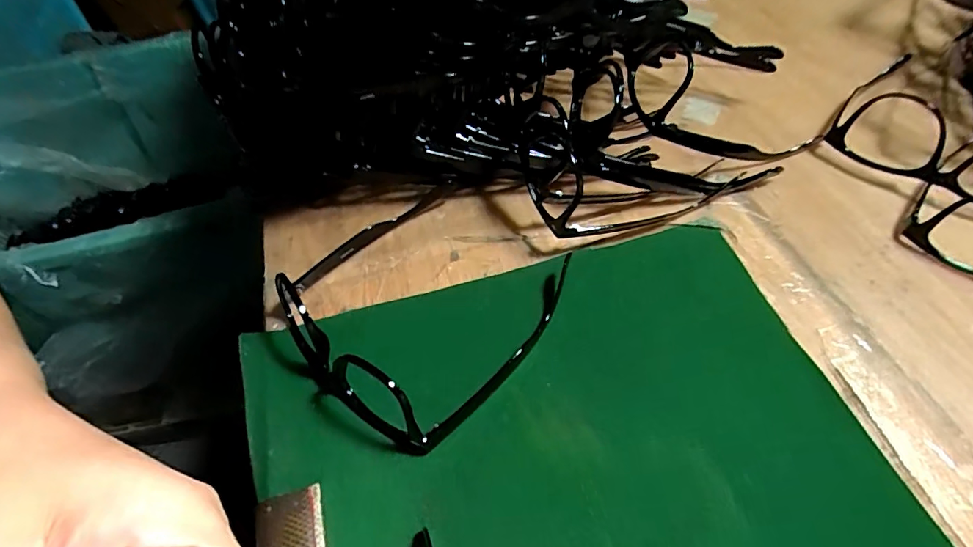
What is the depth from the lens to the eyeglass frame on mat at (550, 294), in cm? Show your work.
Opposite edges: (571, 253), (387, 439)
True size across the line of sight ≈ 16.7 cm
Apparent size = √((571 - 387)² + (439 - 253)²) = 262 px
Focal length ≈ 490 px
Distance from the camera = focal length · true size / apparent size = 490 · 16.7 / 262 = 31.2 cm
